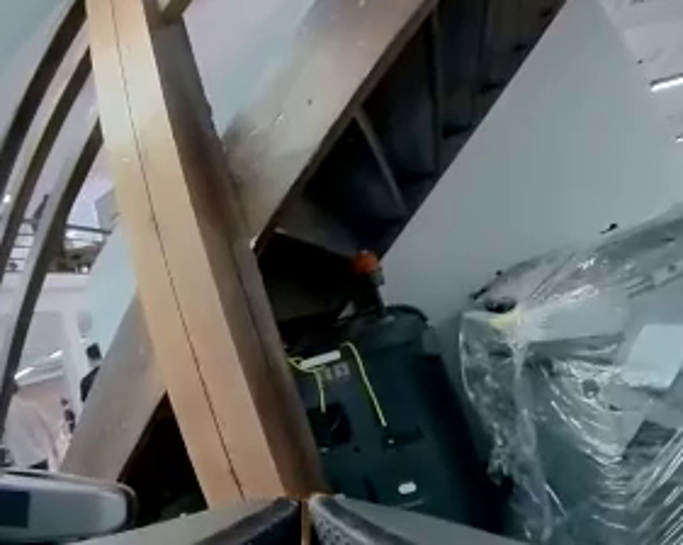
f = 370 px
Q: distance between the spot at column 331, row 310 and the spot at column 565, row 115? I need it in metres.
1.691 m
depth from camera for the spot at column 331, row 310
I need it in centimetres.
172.6 cm
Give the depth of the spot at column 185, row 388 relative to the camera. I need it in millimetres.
537 mm
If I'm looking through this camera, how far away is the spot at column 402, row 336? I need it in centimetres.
114.6 cm
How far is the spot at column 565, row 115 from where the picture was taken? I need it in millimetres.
1882 mm
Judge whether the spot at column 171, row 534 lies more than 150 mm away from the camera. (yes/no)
no
